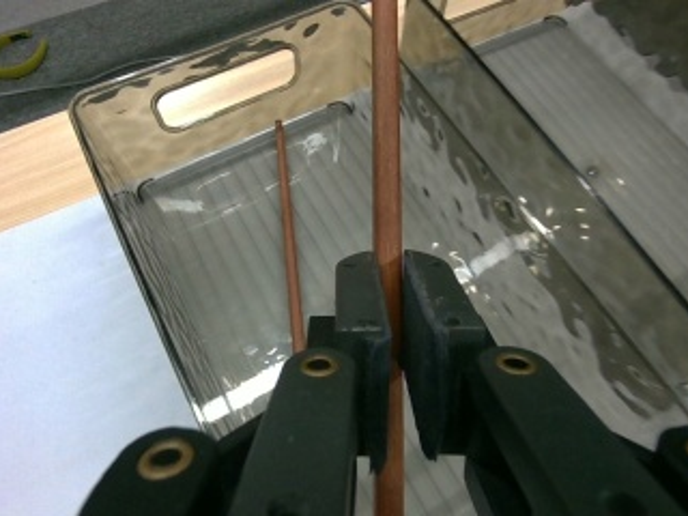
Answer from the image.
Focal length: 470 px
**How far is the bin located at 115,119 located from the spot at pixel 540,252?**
Around 222 millimetres.

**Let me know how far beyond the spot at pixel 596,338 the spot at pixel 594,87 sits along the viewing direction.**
Close to 138 millimetres.

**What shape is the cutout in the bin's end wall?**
A rounded, elongated slot

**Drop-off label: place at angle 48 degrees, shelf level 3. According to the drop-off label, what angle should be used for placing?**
48 degrees

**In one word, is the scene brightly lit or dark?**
Bright

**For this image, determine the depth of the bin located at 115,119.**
About 246 millimetres from the camera.

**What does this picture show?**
A black robotic gripper holds a thin brown stick above a clear, smoky plastic bin in which a similar stick rests.

